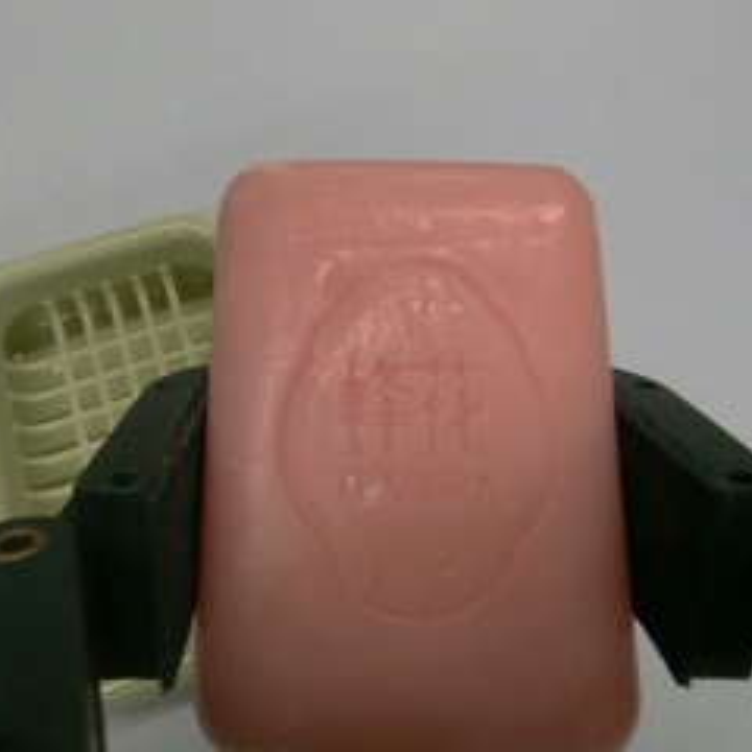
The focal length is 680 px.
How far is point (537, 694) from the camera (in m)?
0.069
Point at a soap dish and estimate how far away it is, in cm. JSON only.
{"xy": [83, 318], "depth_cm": 20.3}
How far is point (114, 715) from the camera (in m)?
0.172
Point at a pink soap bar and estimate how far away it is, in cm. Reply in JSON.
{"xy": [415, 596], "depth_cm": 6.9}
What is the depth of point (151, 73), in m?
0.260
